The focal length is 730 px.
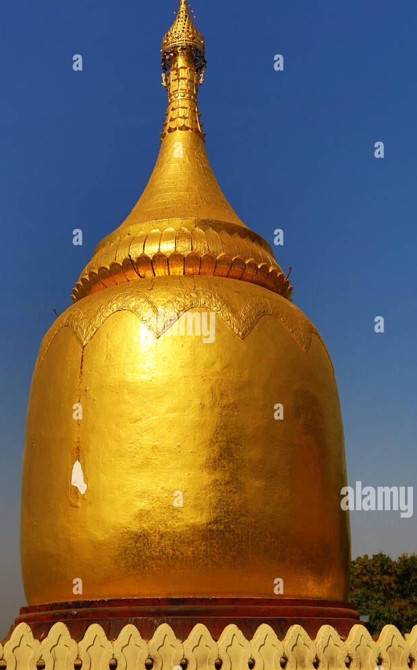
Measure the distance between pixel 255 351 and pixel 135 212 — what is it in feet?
14.6

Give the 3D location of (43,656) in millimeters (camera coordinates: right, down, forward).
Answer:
(-1992, 3886, 8715)

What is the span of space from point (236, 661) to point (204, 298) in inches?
221

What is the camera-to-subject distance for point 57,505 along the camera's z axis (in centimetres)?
1136

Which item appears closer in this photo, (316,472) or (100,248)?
(316,472)

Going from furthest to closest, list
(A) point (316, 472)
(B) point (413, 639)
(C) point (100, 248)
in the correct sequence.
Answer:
(C) point (100, 248)
(A) point (316, 472)
(B) point (413, 639)

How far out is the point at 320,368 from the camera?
12811 millimetres

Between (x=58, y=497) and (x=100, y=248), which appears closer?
(x=58, y=497)

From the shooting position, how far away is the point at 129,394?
1139 centimetres

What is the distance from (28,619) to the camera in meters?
11.1

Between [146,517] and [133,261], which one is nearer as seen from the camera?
[146,517]

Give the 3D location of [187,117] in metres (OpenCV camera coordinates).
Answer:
(-0.46, -4.68, 15.98)

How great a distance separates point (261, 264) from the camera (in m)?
13.6

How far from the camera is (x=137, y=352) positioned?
1163 cm

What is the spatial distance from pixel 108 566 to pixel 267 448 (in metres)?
2.95

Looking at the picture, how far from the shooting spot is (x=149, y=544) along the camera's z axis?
10531 millimetres

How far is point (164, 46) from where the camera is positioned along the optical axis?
16544 millimetres

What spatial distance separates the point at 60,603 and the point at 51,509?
1460 mm

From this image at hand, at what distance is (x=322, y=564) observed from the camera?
11.4 m

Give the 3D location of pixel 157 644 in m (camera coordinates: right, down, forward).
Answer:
(-0.62, 3.77, 8.82)

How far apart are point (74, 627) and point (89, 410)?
10.7 ft

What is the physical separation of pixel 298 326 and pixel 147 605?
5360 millimetres

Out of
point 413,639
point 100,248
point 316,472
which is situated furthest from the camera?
point 100,248
